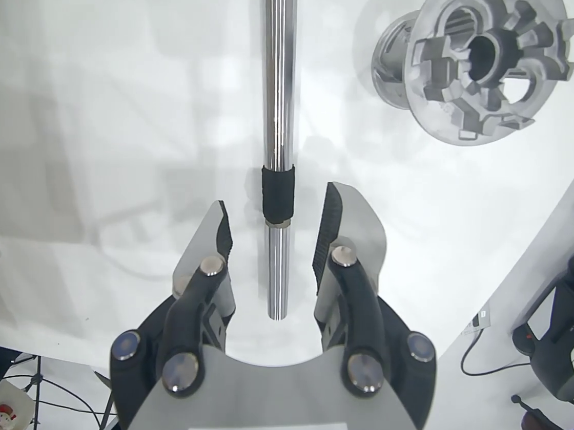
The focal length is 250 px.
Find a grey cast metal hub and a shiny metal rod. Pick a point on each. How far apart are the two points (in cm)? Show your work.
Grey cast metal hub: at (476, 49), depth ≈ 7.6 cm
Shiny metal rod: at (282, 76), depth ≈ 11.3 cm
Gap across the image ≈ 6.4 cm
Depth gap = 11.3 - 7.6 = 3.7 cm
Straight-line distance = √(gap across the image² + depth gap²) = √(6.4² + 3.7²) = 7.4 cm
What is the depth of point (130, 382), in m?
0.060
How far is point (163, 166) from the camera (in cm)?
14.6
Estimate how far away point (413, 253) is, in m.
0.175
